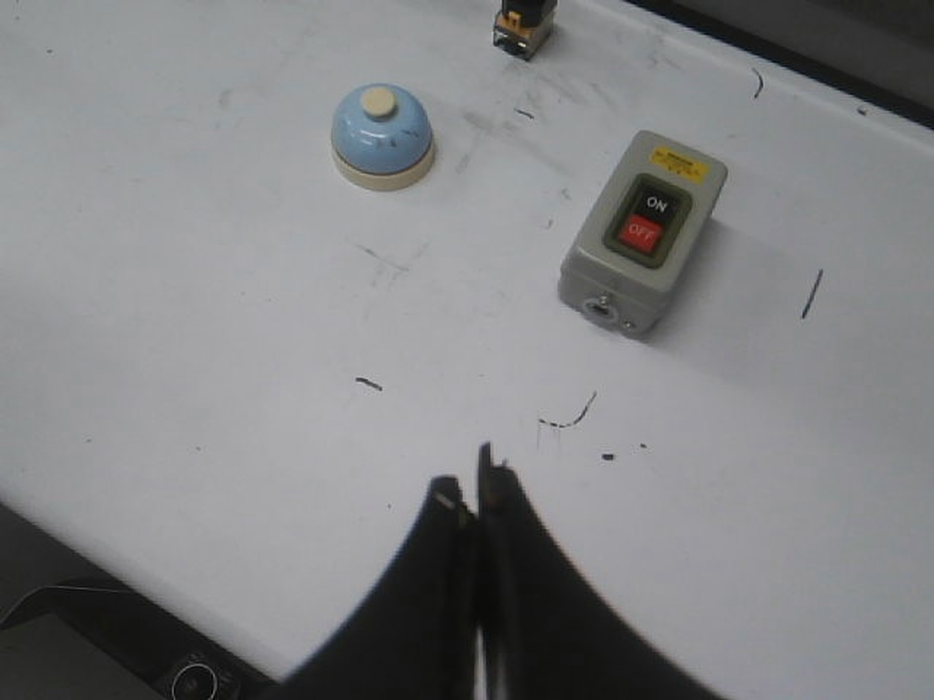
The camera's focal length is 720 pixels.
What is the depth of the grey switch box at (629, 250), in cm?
39.1
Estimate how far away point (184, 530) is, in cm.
34.0
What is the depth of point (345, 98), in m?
0.430
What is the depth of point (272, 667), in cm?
31.9
